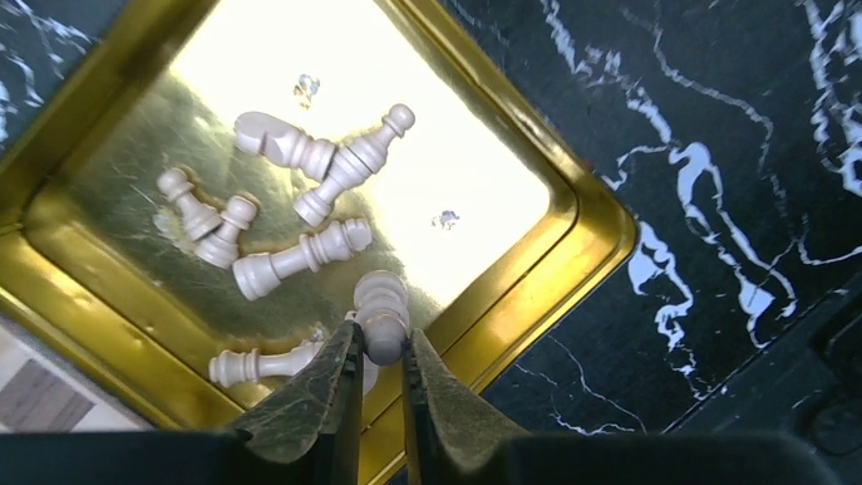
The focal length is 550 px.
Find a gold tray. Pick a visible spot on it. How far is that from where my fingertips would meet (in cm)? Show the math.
Where the fingertips would meet: pixel (381, 337), depth ≈ 14.9 cm
Gold tray: pixel (501, 226), depth ≈ 23.1 cm
Forward = object depth − fingertip depth = 23.1 − 14.9 = 8.2 cm
Right of the fingertips ≈ 4.9 cm
Down from the fingertips ≈ -3.7 cm
Straight-line distance = √(forward² + right² + down²) = √(8.2² + 4.9² + (-3.7)²) = 10.2 cm
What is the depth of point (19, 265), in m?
0.192
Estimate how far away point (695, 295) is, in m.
0.254
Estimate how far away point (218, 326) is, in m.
0.231
